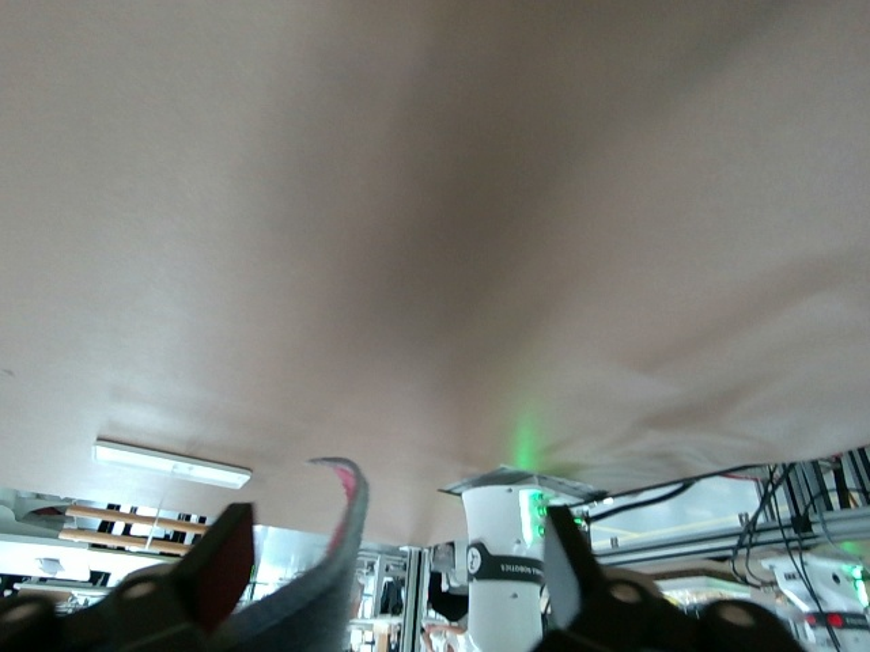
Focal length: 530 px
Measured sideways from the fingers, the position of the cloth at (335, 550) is 2 centimetres left.
